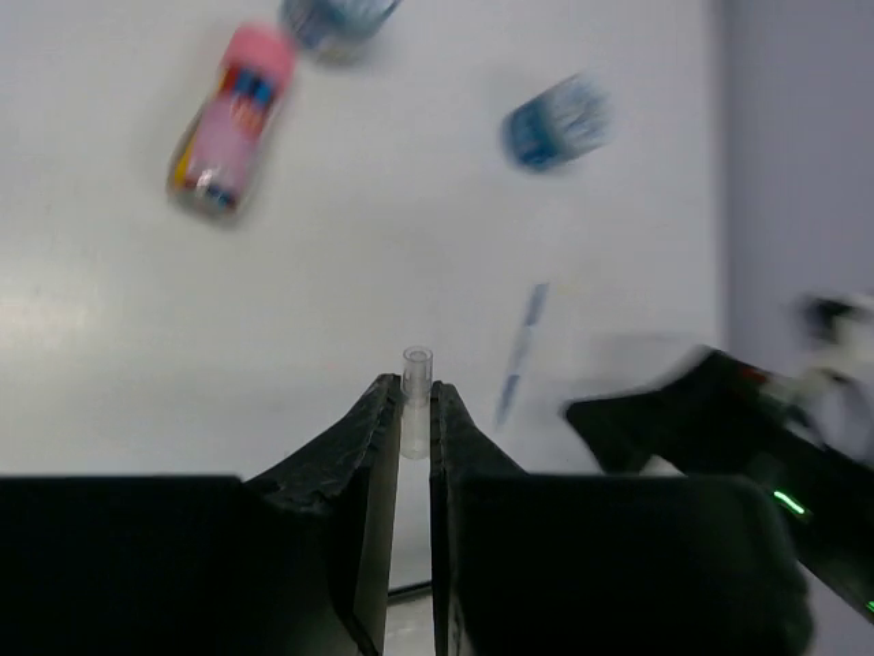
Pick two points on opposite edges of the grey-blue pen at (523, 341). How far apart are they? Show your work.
Real size ≈ 14.1 cm
Opposite edges: (497, 427), (542, 283)
Size in pixels = sqrt((542 - 497)^2 + (427 - 283)^2) = 151 px
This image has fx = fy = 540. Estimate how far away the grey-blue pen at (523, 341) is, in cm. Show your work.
Distance from the camera = focal length * real size / size in pixels = 540 * 14.1 / 151 = 50.4 cm
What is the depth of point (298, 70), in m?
0.393
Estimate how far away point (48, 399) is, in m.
0.303
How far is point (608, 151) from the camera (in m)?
0.570
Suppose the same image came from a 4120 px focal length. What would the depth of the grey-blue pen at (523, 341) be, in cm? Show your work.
Distance from the camera = focal length * real size / size in pixels = 4120 * 14.1 / 151 = 384.7 cm
